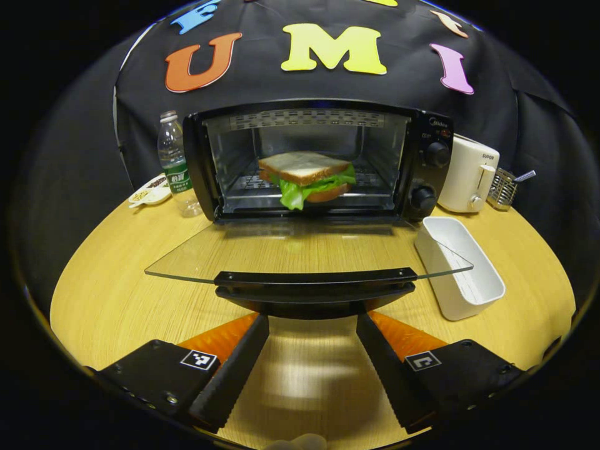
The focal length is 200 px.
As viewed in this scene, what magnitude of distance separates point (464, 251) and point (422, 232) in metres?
0.068

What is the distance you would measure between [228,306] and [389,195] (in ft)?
0.843

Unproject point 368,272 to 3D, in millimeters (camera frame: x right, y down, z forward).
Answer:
(39, 31, 106)

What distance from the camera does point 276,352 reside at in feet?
0.467

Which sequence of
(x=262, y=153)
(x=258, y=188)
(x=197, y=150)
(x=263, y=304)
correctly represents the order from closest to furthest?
(x=263, y=304), (x=197, y=150), (x=258, y=188), (x=262, y=153)

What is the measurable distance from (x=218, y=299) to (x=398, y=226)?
0.266m

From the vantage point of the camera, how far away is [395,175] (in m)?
0.240

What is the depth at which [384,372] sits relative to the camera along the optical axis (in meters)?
0.071

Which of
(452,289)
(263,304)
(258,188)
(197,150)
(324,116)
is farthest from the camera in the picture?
(258,188)

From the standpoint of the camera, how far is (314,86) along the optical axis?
46.9 centimetres

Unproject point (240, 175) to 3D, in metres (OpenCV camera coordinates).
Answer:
(-0.102, -0.094, 0.320)

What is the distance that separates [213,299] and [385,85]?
0.742 m

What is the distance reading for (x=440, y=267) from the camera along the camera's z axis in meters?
0.169

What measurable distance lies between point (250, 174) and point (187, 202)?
0.127 meters

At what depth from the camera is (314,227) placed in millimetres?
284

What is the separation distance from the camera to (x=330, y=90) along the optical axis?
47.4 centimetres

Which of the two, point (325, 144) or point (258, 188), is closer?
point (258, 188)

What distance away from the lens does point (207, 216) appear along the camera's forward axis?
269 mm

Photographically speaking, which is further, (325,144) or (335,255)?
(325,144)

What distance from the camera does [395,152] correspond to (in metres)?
0.229

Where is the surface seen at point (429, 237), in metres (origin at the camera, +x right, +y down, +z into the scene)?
(0.149, 0.016, 0.195)

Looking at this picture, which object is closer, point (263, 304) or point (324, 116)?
point (263, 304)

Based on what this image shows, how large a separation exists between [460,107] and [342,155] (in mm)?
577
